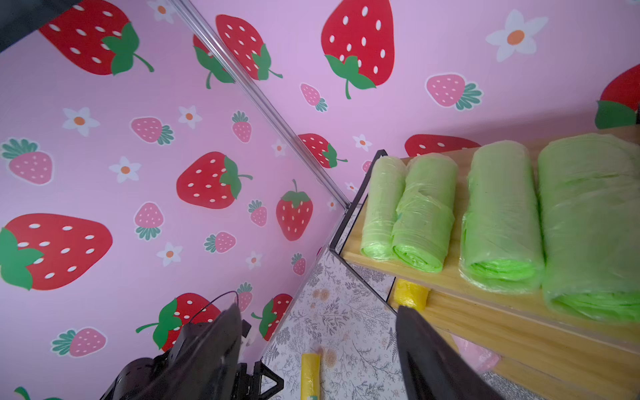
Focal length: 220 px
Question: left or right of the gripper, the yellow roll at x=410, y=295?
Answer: right

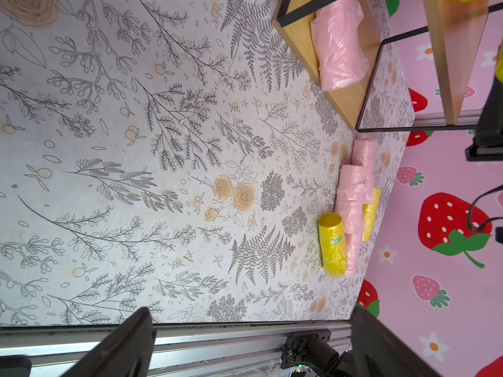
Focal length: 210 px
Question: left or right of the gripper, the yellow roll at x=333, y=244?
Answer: right

